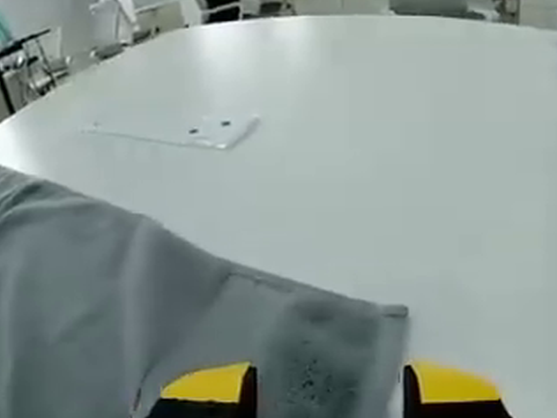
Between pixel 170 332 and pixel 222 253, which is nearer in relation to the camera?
pixel 170 332

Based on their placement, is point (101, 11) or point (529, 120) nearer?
point (529, 120)

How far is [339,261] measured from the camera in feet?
0.65

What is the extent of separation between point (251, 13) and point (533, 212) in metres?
2.60

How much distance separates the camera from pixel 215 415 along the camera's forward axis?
0.263ft

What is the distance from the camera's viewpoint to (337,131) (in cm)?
31.5

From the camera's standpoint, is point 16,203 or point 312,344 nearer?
point 312,344

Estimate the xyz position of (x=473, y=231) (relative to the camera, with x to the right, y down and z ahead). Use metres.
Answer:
(0.112, 0.014, 0.194)

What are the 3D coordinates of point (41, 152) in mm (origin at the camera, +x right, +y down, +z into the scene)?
(-333, -75, 440)

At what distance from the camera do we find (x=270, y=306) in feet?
0.60

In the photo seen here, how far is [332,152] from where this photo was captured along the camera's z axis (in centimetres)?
28.8

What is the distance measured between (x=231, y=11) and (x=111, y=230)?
2.42 meters

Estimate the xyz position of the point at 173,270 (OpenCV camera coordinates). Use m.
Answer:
(-0.063, 0.037, 0.215)

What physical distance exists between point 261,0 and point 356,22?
2394 mm

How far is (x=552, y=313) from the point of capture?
13.9 centimetres

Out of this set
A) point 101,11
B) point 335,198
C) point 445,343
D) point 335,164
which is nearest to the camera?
point 445,343

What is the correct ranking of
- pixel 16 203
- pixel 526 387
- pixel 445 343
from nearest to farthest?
1. pixel 526 387
2. pixel 445 343
3. pixel 16 203

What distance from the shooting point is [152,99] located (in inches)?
19.35

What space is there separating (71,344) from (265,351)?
117 mm

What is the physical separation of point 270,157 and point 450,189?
14.2cm

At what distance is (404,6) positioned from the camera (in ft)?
5.94

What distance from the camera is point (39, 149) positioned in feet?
1.49

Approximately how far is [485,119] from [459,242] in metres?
0.17
